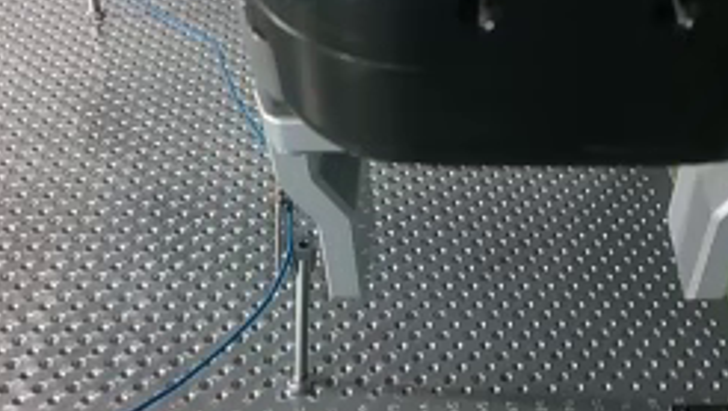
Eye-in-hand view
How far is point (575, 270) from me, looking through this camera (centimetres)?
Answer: 69.7
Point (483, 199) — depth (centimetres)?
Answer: 75.8
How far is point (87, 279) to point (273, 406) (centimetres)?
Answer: 17.5
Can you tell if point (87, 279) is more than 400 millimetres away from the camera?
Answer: Yep
